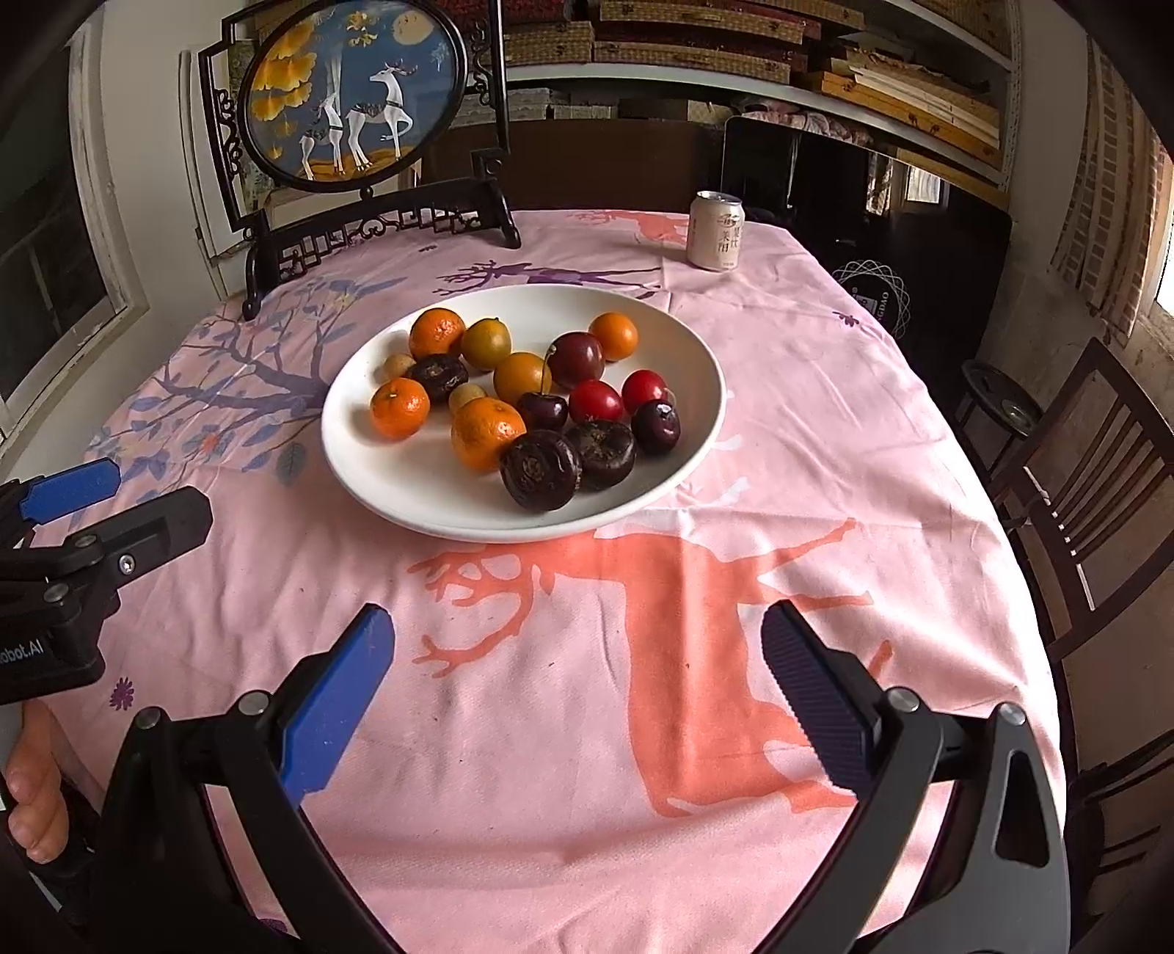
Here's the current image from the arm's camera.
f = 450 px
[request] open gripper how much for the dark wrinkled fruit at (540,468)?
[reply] It's about 38 mm across.
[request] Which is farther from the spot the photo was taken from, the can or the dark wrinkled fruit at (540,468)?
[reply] Looks like the can.
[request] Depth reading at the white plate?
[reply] Looks like 245 mm.
